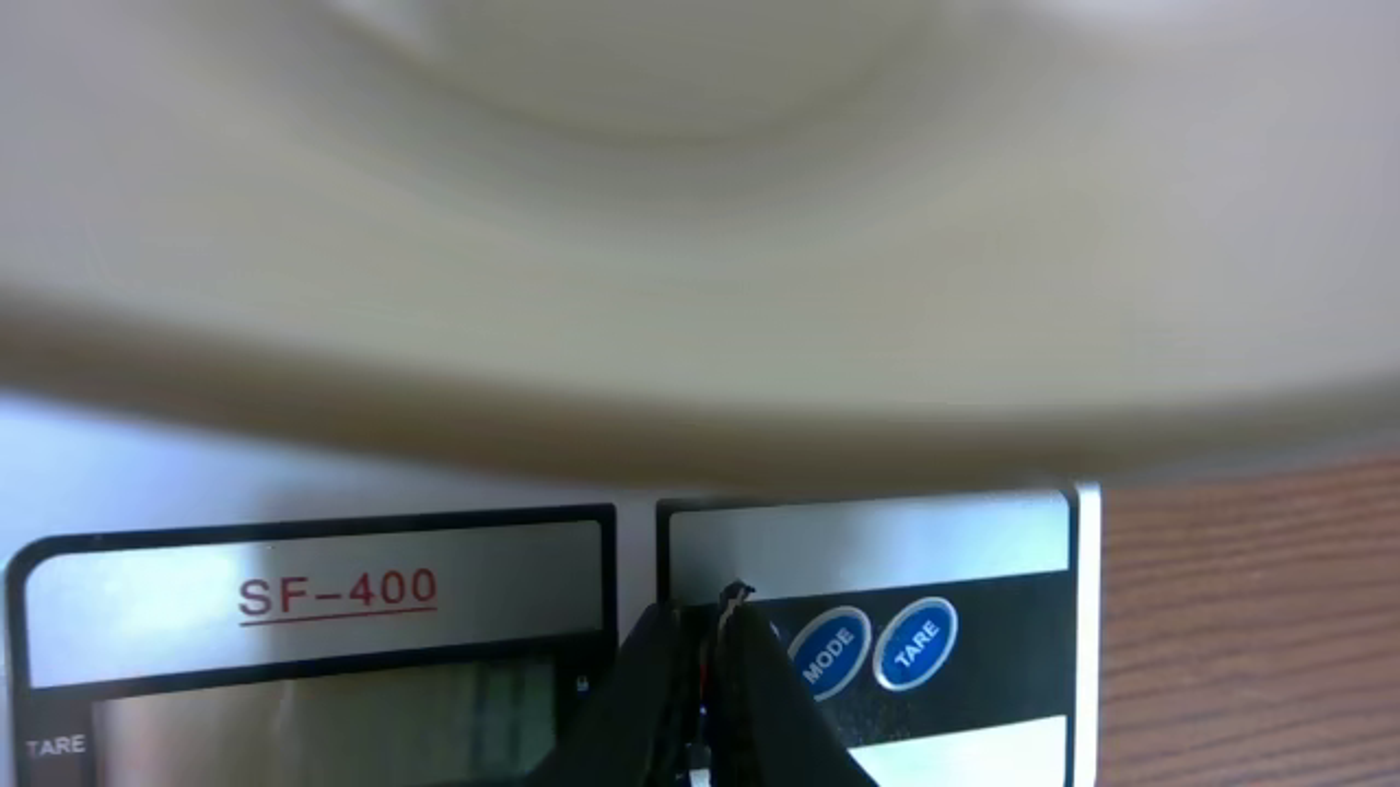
From the camera's spot, on which side of the display should I tell someone to look for the MODE button located at (827, 648), right or left? Answer: right
If the TARE button located at (919, 641) were dragged vertically to the bottom of the photo, would the bottom-right quarter contain it? Answer: yes
To get the display sliding away from the MODE button located at (827, 648), which side of it do I hit, right or left, camera view? Answer: right
If the TARE button located at (919, 641) were slid sideways to the nearer side edge of the photo, which edge would it reach, right or left? Answer: right
